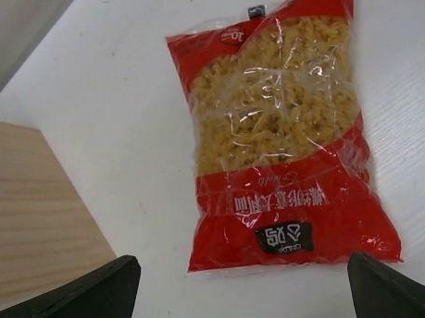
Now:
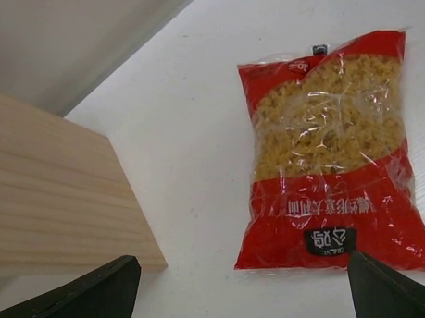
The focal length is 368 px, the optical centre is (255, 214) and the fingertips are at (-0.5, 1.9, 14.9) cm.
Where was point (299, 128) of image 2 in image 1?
[238, 112]
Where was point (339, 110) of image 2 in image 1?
[281, 88]
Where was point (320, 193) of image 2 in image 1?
[269, 187]
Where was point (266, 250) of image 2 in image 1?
[217, 251]
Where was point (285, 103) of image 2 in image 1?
[220, 84]
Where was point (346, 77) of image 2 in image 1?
[286, 46]
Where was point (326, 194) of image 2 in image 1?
[275, 187]
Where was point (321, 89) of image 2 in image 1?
[259, 63]
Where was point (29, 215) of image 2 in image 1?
out of view
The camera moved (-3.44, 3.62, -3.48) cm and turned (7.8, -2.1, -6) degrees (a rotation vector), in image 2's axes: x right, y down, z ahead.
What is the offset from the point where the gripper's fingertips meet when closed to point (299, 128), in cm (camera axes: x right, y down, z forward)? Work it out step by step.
Match in image 1: (238, 112)
Lens distortion: small
Without the rotation = (238, 112) rotated by (-7.8, 2.1, 6) degrees = (260, 164)
Disparity in x = 260 - 299 = -39 px
Pixels from centre = 260 - 255 = 5 px
Depth = (focal length * move right - pixels from centre * move ahead) / disparity = (368 * (-3.44) - 5 * (-3.48)) / (-39) = (-1265.92 - (-17.4)) / (-39) = -1248.52 / (-39) = 32.0 cm
Right of the camera = (x - centre x) * depth / focal length = (299 - 255) * 32.0 / 368 = 3.8 cm
Down from the camera = (y - centre y) * depth / focal length = (128 - 214) * 32.0 / 368 = -7.5 cm
From the fingertips = (right, down, depth) - fingertips = (3.8, -7.5, 32.0) - (-0.5, 1.9, 14.9) = (4.3, -9.4, 17.1) cm
Between the fingers? no
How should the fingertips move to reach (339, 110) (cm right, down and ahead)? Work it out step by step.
Match in image 1: (281, 88)
Lens distortion: small
Without the rotation = (281, 88) rotated by (-7.8, 2.1, 6) degrees = (303, 145)
Disparity in x = 303 - 339 = -36 px
Pixels from centre = 303 - 255 = 48 px
Depth = (focal length * move right - pixels from centre * move ahead) / disparity = (368 * (-3.44) - 48 * (-3.48)) / (-36) = (-1265.92 - (-167.04)) / (-36) = -1098.88 / (-36) = 30.5 cm
Right of the camera = (x - centre x) * depth / focal length = (339 - 255) * 30.5 / 368 = 7.0 cm
Down from the camera = (y - centre y) * depth / focal length = (110 - 214) * 30.5 / 368 = -8.6 cm
From the fingertips = (right, down, depth) - fingertips = (7.0, -8.6, 30.5) - (-0.5, 1.9, 14.9) = (7.5, -10.5, 15.6) cm
Between the fingers? no
